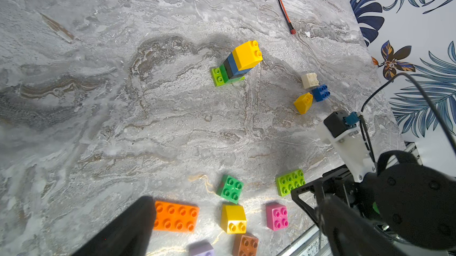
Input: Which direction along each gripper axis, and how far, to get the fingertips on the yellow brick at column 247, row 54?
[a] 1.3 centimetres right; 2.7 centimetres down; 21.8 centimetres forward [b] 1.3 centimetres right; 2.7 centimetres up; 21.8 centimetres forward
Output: [b] 1.3 centimetres right; 2.7 centimetres up; 21.8 centimetres forward
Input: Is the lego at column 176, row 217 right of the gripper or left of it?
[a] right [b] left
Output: [b] left
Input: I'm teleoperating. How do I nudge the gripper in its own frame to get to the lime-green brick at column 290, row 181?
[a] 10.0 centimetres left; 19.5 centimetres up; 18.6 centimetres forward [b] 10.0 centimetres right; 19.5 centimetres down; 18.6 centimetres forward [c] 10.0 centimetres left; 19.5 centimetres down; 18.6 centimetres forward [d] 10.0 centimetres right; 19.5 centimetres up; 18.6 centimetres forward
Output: [b] 10.0 centimetres right; 19.5 centimetres down; 18.6 centimetres forward
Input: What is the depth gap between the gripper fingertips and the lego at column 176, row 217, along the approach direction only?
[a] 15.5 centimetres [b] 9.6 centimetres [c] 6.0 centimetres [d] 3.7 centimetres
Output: [b] 9.6 centimetres
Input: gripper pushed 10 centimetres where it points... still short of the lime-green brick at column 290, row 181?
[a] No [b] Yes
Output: [b] Yes
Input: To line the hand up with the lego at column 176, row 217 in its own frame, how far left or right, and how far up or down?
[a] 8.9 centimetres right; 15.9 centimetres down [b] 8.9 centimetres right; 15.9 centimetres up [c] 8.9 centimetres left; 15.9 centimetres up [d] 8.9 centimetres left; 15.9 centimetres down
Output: [d] 8.9 centimetres left; 15.9 centimetres down
